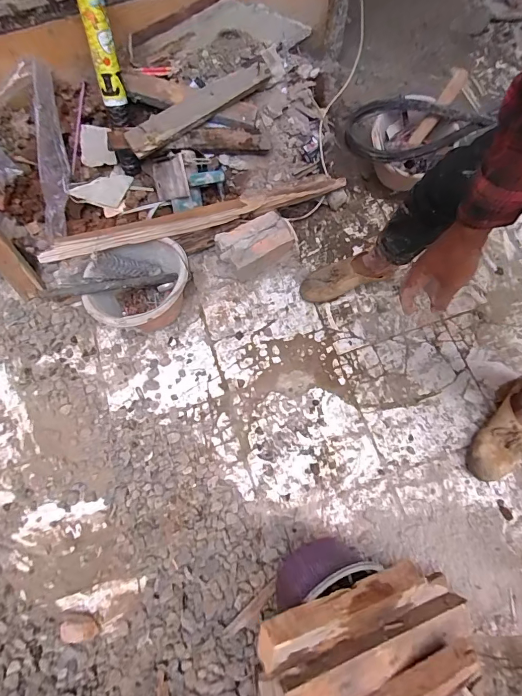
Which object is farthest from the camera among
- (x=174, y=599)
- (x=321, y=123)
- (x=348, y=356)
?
(x=321, y=123)

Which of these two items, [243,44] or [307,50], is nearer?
[243,44]

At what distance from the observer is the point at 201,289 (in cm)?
109.6

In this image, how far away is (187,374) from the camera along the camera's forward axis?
103.4 cm

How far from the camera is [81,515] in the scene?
0.96 meters

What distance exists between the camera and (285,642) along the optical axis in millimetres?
615

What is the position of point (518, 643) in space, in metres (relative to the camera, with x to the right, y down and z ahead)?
(0.532, 0.602, 0.861)

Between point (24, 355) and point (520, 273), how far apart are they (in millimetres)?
1417

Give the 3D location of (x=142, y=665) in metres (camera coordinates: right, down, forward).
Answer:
(-0.242, 0.633, 0.847)

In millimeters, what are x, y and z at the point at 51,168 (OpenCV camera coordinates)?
(-599, -517, 1036)

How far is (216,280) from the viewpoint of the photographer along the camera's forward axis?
3.613 feet

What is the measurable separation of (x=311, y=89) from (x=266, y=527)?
4.017 ft

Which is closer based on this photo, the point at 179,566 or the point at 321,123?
the point at 179,566

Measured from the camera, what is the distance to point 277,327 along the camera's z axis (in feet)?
3.47

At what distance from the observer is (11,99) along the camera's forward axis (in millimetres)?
1038

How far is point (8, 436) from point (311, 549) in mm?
808

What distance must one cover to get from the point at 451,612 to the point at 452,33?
5.901 feet

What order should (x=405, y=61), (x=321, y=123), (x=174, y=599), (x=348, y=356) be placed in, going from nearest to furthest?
(x=174, y=599), (x=348, y=356), (x=321, y=123), (x=405, y=61)

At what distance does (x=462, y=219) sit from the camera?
1.442 feet

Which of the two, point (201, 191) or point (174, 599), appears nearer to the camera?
point (174, 599)

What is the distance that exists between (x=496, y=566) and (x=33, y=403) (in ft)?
3.88

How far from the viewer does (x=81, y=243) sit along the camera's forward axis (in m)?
0.90

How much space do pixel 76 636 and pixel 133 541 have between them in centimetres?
18.9
